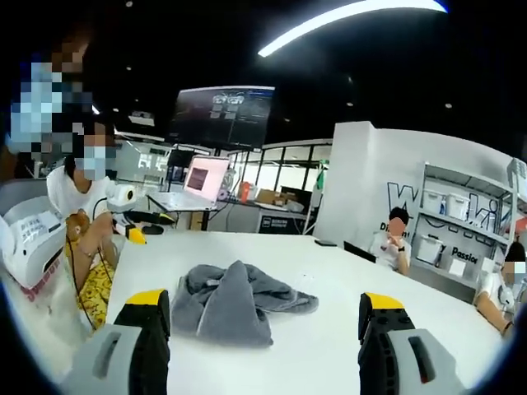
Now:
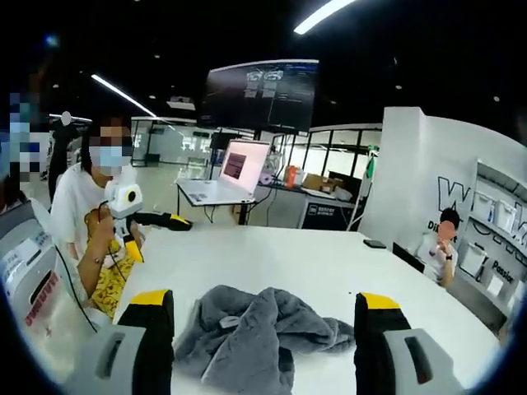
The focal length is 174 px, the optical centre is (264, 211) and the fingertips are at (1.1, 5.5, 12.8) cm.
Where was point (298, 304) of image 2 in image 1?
[261, 272]
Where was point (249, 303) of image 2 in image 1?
[224, 272]
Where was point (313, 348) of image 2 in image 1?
[279, 303]
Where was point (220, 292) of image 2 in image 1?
[200, 268]
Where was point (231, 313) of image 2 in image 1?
[212, 278]
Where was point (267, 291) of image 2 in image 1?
[237, 263]
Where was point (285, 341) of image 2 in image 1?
[256, 298]
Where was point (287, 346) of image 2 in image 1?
[259, 302]
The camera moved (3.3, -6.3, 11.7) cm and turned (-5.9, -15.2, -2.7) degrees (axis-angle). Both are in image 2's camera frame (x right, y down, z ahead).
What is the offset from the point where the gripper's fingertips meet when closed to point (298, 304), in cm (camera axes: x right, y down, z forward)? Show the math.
Same point in image 1: (261, 272)
Lens distortion: too large to triangulate
Depth ≈ 28.4 cm
Right of the camera ≈ 6.2 cm
Down from the camera ≈ 17.1 cm
Offset = (right, down, depth) - fingertips = (6.2, 17.1, 28.4) - (1.1, 5.5, 12.8) = (5.1, 11.6, 15.6) cm
Would closing now pinch that exact spot? no
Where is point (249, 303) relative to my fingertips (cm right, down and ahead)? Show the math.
Same point in image 1: (224, 272)
Lens distortion: too large to triangulate
Depth ≈ 27.1 cm
Right of the camera ≈ -2.7 cm
Down from the camera ≈ 15.9 cm
Offset = (right, down, depth) - fingertips = (-2.7, 15.9, 27.1) - (1.1, 5.5, 12.8) = (-3.8, 10.4, 14.3) cm
Would closing now pinch that exact spot? no
